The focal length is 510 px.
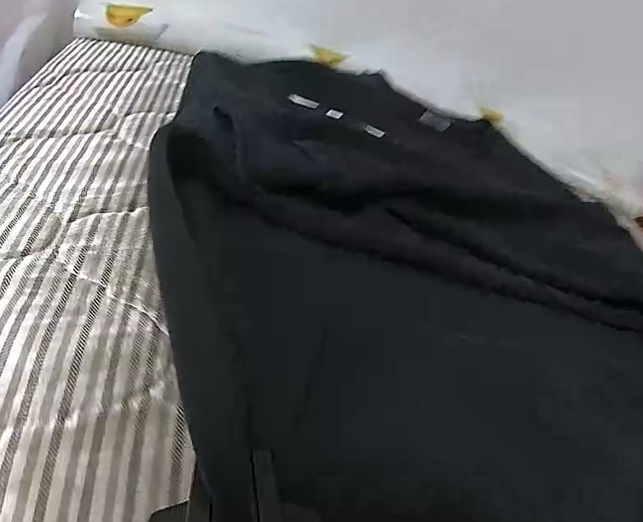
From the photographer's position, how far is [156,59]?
50.5 centimetres

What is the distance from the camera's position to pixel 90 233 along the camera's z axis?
255 mm

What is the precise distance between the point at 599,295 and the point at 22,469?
34.9cm

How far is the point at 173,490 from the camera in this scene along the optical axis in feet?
0.53

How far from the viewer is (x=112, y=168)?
31.1 cm

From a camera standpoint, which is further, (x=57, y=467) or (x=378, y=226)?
(x=378, y=226)

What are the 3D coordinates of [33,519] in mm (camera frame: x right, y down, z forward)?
(-94, 85, 132)

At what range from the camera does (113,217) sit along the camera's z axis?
272 mm

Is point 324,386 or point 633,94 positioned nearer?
point 324,386

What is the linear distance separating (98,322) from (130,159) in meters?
0.15

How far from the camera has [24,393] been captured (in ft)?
0.55

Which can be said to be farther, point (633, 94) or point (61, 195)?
point (633, 94)

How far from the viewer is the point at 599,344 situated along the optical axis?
28.8 cm

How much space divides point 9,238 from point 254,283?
13.4 cm

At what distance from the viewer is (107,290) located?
22.7cm

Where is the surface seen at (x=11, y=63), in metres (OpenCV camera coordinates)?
(-0.330, -0.237, 0.460)

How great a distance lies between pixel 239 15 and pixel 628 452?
59.0 cm

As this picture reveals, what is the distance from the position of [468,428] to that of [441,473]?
0.099ft

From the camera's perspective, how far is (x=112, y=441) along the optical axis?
168mm

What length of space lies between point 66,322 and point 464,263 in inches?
8.41

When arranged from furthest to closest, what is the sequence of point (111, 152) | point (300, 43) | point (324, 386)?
point (300, 43), point (111, 152), point (324, 386)

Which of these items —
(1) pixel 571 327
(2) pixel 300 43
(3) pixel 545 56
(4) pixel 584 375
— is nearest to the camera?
(4) pixel 584 375

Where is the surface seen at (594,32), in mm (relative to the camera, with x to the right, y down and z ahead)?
(421, -351, 626)
